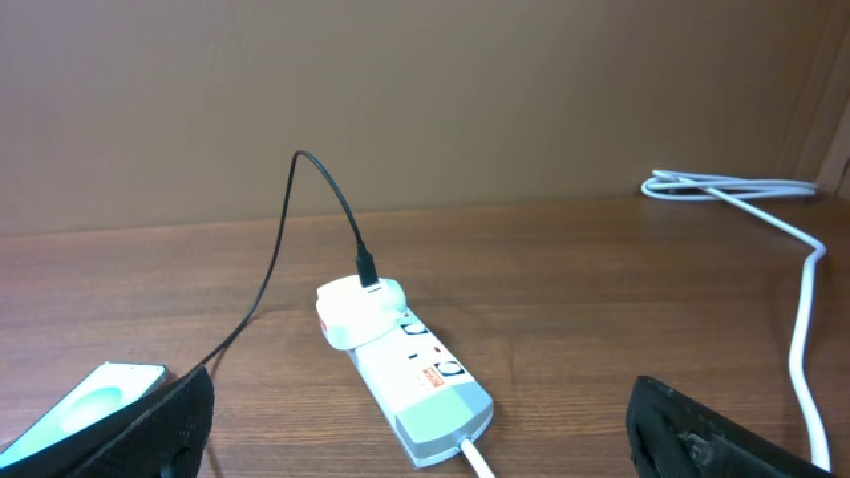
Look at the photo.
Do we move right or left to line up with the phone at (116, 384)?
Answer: To bring the tool in line with the phone at (116, 384), nudge it left.
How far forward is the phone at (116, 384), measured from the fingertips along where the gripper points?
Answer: In the pointing direction, the distance still to close between the jaws and the phone at (116, 384) is 189 millimeters.
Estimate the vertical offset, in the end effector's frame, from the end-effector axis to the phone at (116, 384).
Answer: The up/down move of the end effector in its own frame that lines it up with the phone at (116, 384) is 178 millimeters down.
